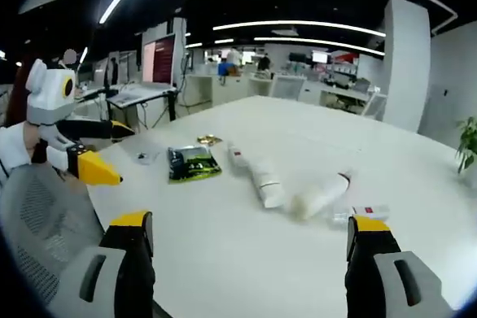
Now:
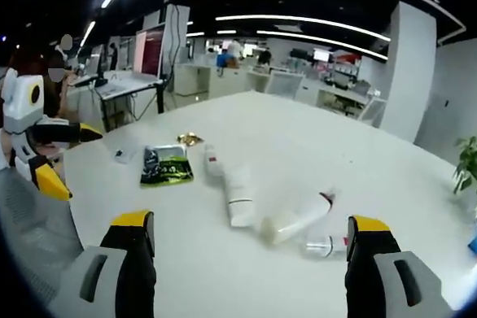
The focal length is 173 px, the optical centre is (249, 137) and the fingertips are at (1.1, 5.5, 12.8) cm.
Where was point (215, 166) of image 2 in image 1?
[240, 159]
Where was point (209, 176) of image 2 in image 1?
[235, 167]
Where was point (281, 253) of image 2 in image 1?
[311, 226]
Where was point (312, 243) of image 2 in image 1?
[339, 214]
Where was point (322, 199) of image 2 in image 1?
[341, 178]
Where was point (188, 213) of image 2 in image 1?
[221, 201]
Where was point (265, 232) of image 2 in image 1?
[296, 208]
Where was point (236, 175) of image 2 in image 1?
[260, 165]
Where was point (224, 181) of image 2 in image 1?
[250, 170]
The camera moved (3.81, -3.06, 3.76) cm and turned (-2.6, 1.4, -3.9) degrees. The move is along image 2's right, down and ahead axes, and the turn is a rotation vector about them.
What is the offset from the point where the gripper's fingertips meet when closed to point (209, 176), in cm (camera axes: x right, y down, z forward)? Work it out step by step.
Same point in image 1: (235, 167)
Lens distortion: too large to triangulate
Depth ≈ 35.5 cm
Right of the camera ≈ -8.4 cm
Down from the camera ≈ 8.2 cm
Offset = (right, down, depth) − fingertips = (-8.4, 8.2, 35.5) − (1.1, 5.5, 12.8) = (-9.5, 2.7, 22.7) cm
Between the fingers? no
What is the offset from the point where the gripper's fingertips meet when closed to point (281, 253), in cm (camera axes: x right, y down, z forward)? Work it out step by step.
Same point in image 1: (311, 226)
Lens distortion: too large to triangulate
Depth ≈ 21.0 cm
Right of the camera ≈ 4.8 cm
Down from the camera ≈ 17.1 cm
Offset = (right, down, depth) − fingertips = (4.8, 17.1, 21.0) − (1.1, 5.5, 12.8) = (3.7, 11.6, 8.2) cm
Between the fingers? no
